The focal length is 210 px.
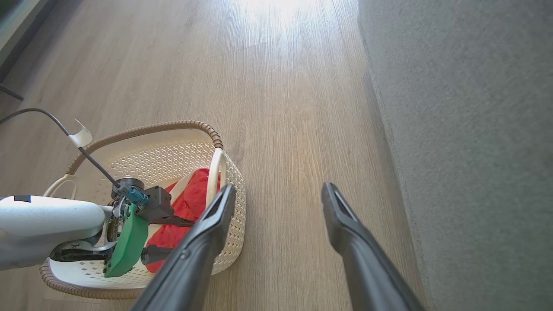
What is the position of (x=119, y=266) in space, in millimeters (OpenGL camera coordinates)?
(-172, -122, -231)

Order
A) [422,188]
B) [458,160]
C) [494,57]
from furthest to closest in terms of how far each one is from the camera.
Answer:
[422,188]
[458,160]
[494,57]

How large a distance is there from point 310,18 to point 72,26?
1343mm

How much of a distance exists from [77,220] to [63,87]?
0.963m

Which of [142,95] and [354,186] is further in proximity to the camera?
[142,95]

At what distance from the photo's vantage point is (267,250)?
365mm

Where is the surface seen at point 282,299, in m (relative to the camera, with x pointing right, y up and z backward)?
(0.011, -0.222, -0.330)

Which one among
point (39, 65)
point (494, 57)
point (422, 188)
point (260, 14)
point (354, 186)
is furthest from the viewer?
point (39, 65)

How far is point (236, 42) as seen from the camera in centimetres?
61.9

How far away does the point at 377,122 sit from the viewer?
0.405 m

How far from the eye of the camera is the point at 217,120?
51.6 cm

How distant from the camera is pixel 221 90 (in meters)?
0.555

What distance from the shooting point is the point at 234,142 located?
476 mm

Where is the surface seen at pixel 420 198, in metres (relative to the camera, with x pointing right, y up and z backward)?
(0.135, -0.040, -0.198)

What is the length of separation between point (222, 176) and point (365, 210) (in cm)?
23.6

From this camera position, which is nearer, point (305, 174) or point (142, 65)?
point (305, 174)

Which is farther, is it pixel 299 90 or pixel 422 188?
pixel 299 90

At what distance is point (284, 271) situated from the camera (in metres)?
0.345

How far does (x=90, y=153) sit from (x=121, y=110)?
37.8 centimetres

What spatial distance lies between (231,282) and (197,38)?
2.313ft

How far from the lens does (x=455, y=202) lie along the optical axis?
142 millimetres

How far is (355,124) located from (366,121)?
2.0 centimetres

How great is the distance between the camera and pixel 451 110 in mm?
137
